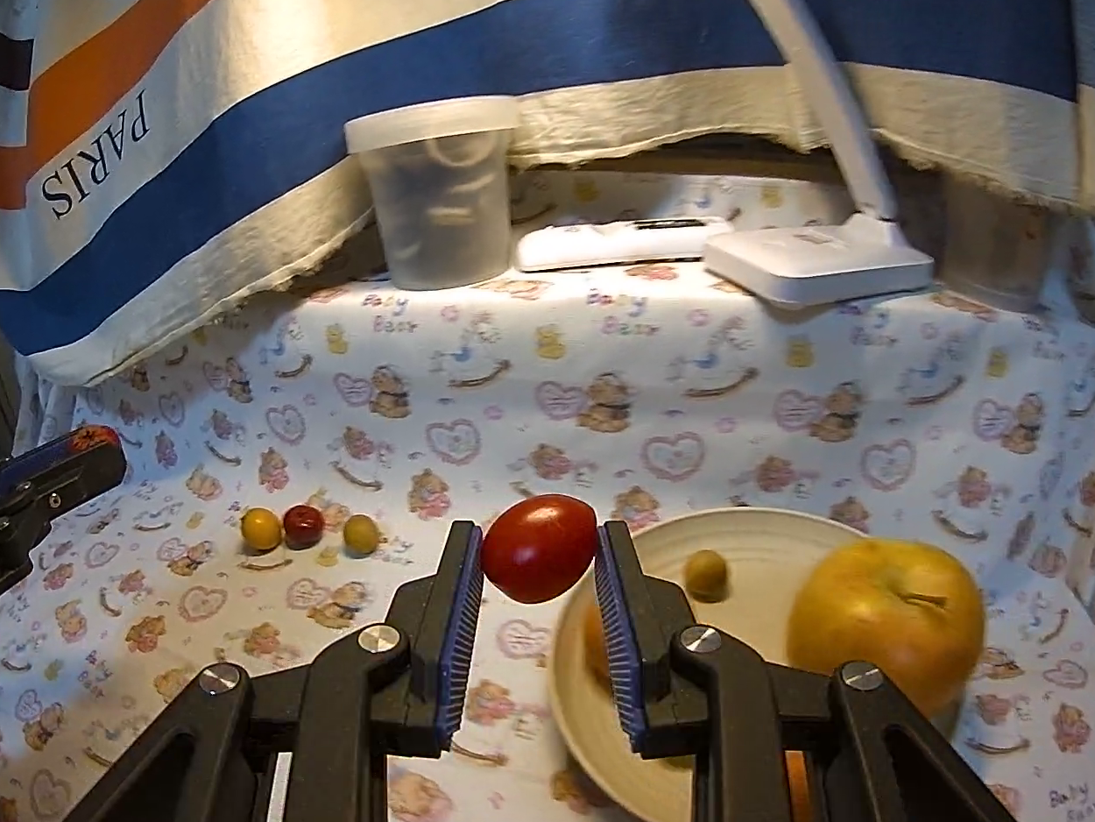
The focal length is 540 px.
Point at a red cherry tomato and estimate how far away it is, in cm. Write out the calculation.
Pixel: (539, 548)
Edge pixels: (498, 588), (584, 502)
Span in the image = sqrt((584 - 498)^2 + (588 - 502)^2) = 122 px
Physical span ≈ 2.7 cm
Depth = focal length * physical span / span in the image = 540 * 2.7 / 122 = 12.0 cm
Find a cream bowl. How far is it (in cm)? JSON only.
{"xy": [766, 534], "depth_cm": 27.7}
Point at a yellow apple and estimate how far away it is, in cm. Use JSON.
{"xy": [885, 626], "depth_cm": 14.4}
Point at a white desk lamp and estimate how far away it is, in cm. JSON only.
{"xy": [818, 258], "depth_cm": 24.1}
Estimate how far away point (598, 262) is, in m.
0.311
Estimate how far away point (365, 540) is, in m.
0.308
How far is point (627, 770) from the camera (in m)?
0.172
